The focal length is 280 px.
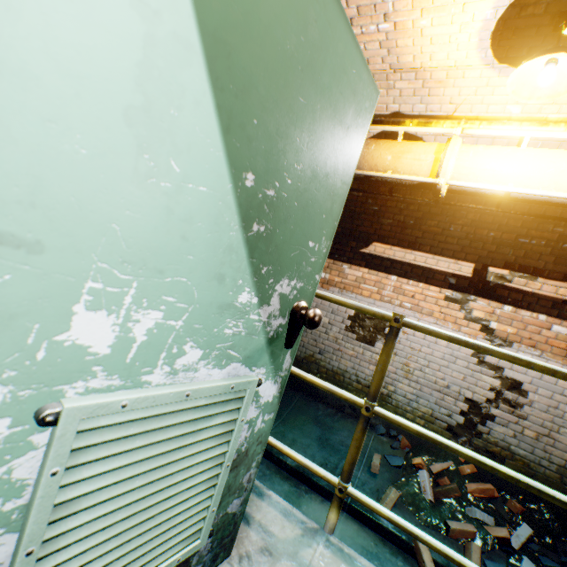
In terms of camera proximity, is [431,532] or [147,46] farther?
[431,532]

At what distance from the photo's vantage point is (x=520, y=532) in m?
3.07

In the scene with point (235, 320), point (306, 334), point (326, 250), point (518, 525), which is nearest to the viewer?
point (235, 320)

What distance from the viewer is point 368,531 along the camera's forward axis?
2.96 m

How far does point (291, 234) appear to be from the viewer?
100 centimetres

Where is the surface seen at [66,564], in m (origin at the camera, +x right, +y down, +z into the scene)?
(-0.50, 0.65, 0.66)

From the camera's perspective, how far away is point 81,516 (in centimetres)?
66

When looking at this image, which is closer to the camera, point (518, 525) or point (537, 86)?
point (537, 86)

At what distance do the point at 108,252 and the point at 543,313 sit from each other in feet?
16.0

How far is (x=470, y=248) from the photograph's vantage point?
400 centimetres

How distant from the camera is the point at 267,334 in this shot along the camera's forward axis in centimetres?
104

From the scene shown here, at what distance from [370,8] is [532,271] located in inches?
140

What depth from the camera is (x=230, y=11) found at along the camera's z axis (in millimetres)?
634

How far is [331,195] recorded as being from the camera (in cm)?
113

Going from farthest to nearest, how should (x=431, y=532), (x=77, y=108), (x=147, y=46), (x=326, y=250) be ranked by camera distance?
(x=431, y=532)
(x=326, y=250)
(x=147, y=46)
(x=77, y=108)

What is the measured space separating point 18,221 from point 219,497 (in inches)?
41.6

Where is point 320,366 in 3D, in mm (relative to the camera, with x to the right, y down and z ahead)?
(637, 1436, 4914)

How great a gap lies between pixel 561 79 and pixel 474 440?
4098 millimetres

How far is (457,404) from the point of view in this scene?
400 cm

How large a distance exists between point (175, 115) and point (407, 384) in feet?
15.3

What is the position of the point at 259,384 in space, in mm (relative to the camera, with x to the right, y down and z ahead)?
(-89, 366, 1033)

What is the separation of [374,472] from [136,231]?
4.27 m

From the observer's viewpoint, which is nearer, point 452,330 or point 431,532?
point 431,532
